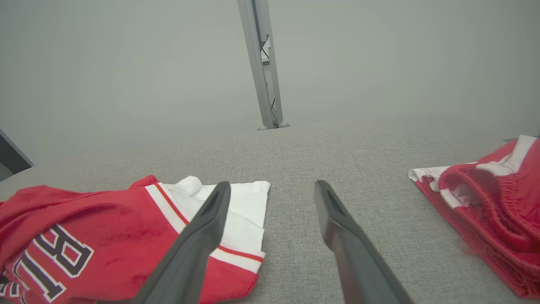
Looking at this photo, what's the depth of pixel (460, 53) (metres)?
That's 0.564 m.
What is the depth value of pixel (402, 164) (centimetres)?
It's 26.4 cm away.
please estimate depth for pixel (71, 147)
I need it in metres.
Depth: 0.762 m.
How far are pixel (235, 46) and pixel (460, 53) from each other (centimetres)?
Just about 64.0 cm.
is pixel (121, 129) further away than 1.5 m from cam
nope
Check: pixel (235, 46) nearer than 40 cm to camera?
nope
